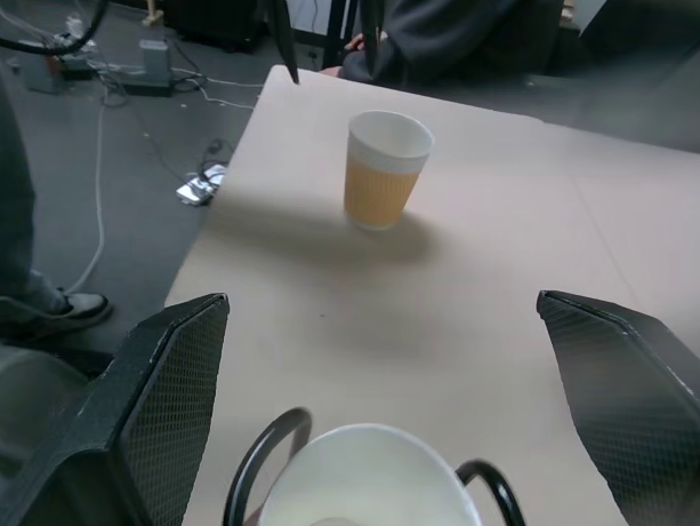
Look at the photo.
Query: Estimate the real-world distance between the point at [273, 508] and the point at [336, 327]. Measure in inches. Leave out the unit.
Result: 6.7
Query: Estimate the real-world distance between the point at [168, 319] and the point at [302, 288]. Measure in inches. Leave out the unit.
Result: 10.3
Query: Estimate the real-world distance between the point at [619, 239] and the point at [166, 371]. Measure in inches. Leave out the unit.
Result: 19.9
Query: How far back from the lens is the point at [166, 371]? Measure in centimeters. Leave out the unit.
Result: 6.8
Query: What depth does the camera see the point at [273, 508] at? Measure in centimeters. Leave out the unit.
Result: 15.7
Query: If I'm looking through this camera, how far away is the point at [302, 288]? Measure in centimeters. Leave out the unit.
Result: 34.1
